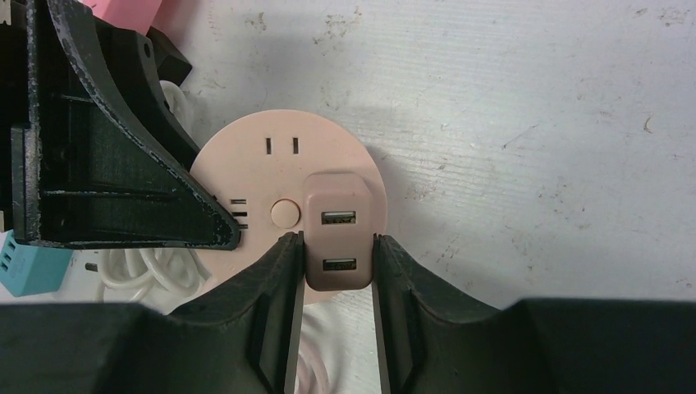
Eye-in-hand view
Am I right that the desk seen at <534, 123> is closer to the camera than the plug seen at <338, 197>, or not? (Y/N)
Answer:
N.
depth from camera for the spot at pixel <176, 268>
Answer in inches. Round it.
Answer:
11 in.
How much extra distance from the camera does the round pink socket seen at <271, 159> have compared with the spot at pixel <283, 256>? Answer in inches. Round it.
Answer:
2 in.
Would the spot at pixel <190, 81> be farther from the viewpoint than the spot at pixel <386, 138>? (Y/N)
Answer:
Y.
Depth of the spot at pixel <348, 182> from the viewer? Answer in inches. Round it.
Answer:
6 in.
Work out how far the spot at pixel <35, 185> is from the camera's viewpoint. Answer in inches. Round it.
Answer:
5 in.
What's the camera's distance to the spot at pixel <510, 221>? Answer in inches. Round it.
Answer:
8 in.
